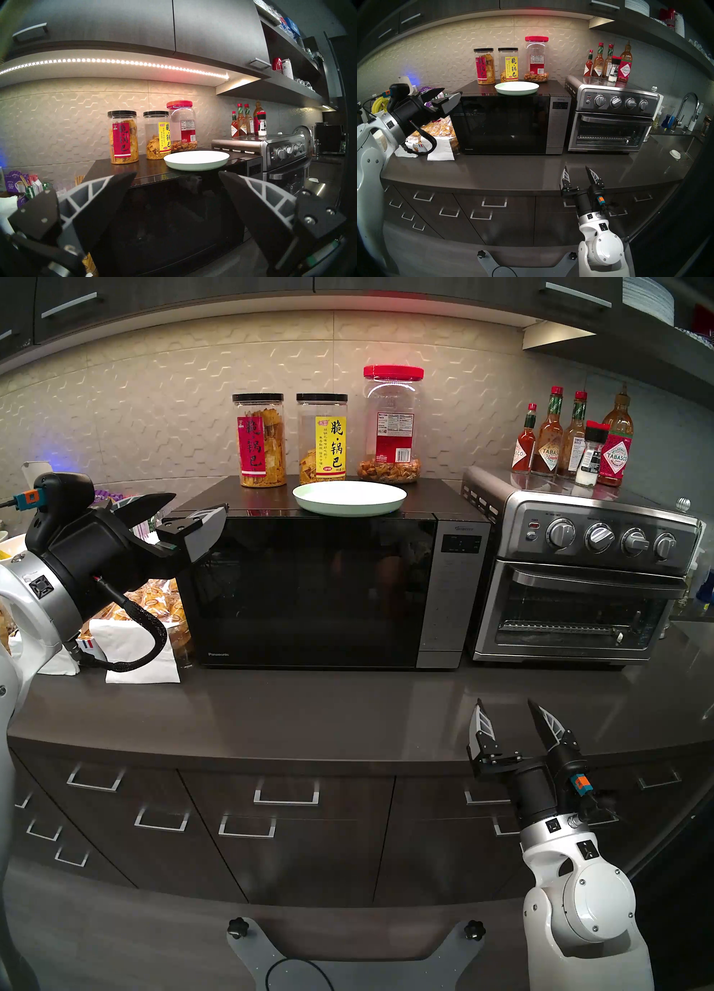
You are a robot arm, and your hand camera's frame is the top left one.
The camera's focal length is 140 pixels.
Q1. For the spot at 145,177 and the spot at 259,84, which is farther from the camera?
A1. the spot at 259,84

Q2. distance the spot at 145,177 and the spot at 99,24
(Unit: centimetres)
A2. ~36 centimeters

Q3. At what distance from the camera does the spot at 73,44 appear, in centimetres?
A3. ~24 centimeters

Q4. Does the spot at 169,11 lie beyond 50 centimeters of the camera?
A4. no

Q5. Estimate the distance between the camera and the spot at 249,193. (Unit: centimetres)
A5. ~7 centimeters

